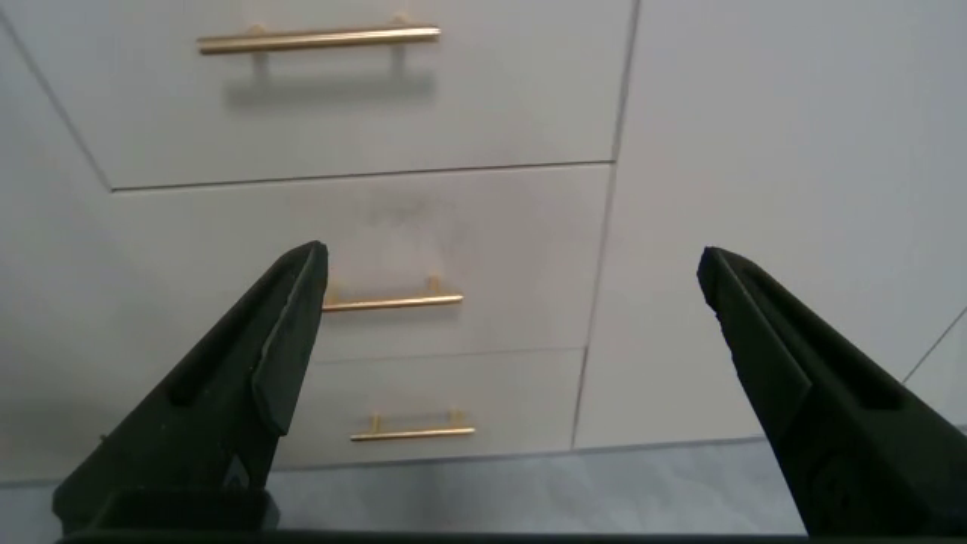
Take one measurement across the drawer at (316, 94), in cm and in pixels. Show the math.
Physical span: about 37.5 cm
Endpoints: (55, 94), (618, 94)
Span in the image = 618 - 55 = 563 px
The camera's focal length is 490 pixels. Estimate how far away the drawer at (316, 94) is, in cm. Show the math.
Depth = focal length * physical span / span in the image = 490 * 37.5 / 563 = 32.6 cm
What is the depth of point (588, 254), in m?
0.43
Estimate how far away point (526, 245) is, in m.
0.42
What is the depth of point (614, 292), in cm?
46.6
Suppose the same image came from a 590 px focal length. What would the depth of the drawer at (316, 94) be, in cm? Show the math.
Depth = focal length * physical span / span in the image = 590 * 37.5 / 563 = 39.3 cm
